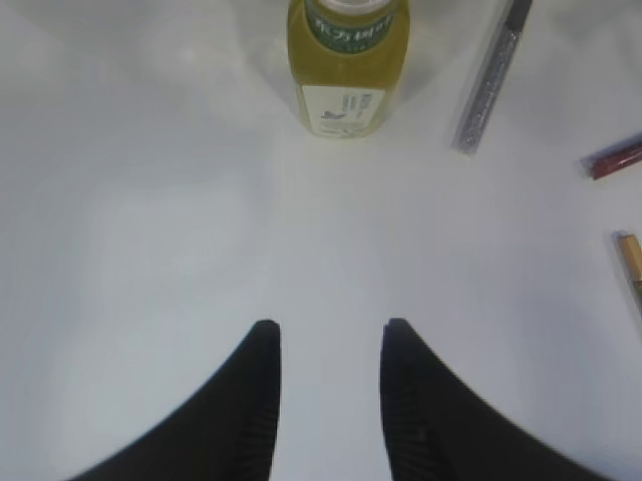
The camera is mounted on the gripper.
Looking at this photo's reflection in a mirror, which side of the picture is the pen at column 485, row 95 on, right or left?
Left.

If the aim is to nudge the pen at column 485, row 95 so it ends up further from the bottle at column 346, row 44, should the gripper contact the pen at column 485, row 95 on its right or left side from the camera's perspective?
Left.

